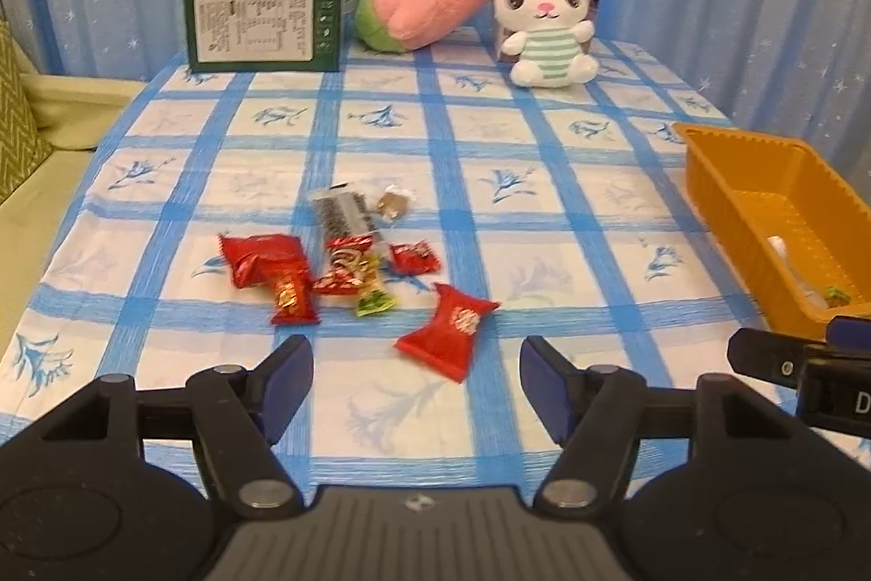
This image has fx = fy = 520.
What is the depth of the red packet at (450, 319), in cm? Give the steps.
Real span: about 5.4 cm
Edges: (427, 367), (464, 293)
Span in the image = sqrt((464 - 427)^2 + (367 - 293)^2) = 83 px
Depth = focal length * real span / span in the image = 520 * 5.4 / 83 = 33.8 cm
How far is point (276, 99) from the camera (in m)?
0.58
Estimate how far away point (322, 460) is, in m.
0.26
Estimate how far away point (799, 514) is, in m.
0.04
